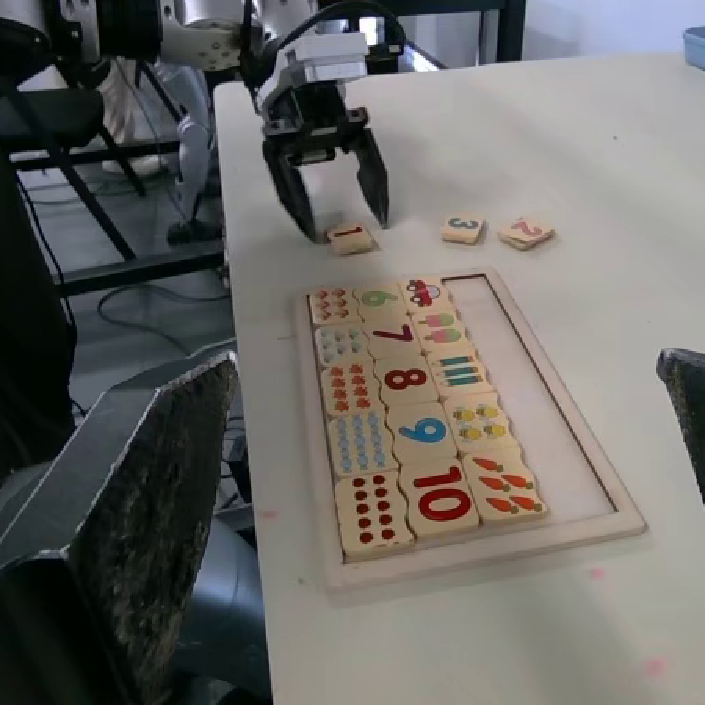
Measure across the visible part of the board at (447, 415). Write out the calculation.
Actual span ≈ 12.9 cm
Opposite edges: (307, 441), (569, 394)
Span in the image = √((569 - 307)² + (441 - 394)²) = 266 px
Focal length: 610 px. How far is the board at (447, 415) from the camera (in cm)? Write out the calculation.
Depth = focal length · actual span / span in the image = 610 · 12.9 / 266 = 29.6 cm
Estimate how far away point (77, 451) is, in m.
0.065
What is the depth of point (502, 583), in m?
0.226
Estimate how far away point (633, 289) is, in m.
0.371
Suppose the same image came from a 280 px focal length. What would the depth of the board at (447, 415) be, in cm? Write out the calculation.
Depth = focal length · actual span / span in the image = 280 · 12.9 / 266 = 13.6 cm
